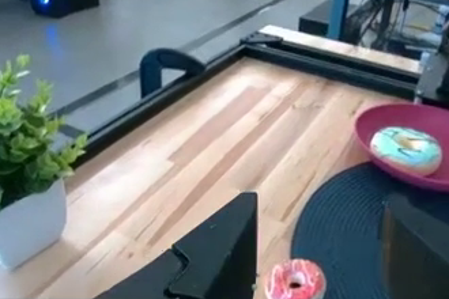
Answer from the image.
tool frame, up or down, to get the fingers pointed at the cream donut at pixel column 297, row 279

down

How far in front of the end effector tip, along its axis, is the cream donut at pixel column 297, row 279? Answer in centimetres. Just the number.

20.8

